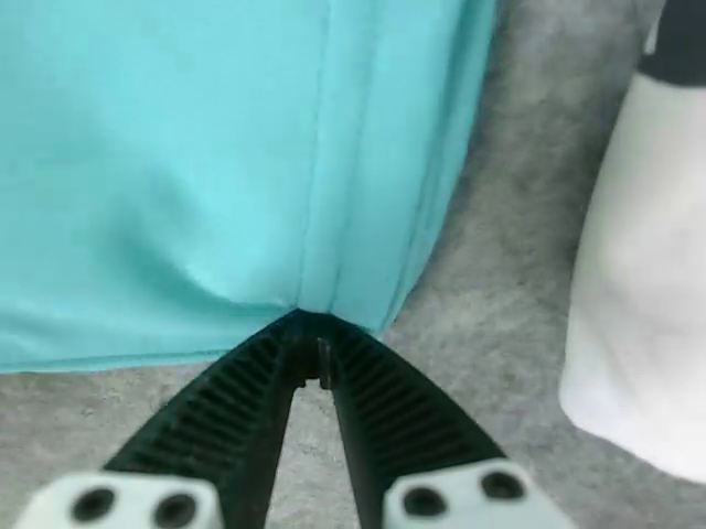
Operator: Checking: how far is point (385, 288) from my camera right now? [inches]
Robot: I'd say 4.8 in.
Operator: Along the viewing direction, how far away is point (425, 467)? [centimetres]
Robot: It's 8.4 cm away.
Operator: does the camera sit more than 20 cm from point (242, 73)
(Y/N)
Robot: N.
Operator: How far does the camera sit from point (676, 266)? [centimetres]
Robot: Maybe 9.7 cm.
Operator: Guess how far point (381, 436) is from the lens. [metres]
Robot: The depth is 0.091 m.
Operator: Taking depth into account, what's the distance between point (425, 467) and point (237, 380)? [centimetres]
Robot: Roughly 4.2 cm.
